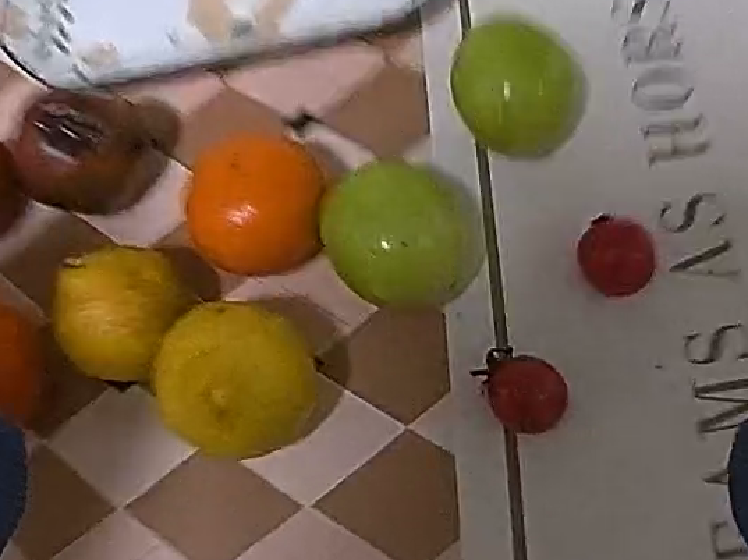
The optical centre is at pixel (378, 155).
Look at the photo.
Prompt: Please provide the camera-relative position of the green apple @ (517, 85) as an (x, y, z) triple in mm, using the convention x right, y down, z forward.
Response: [57, -34, 351]

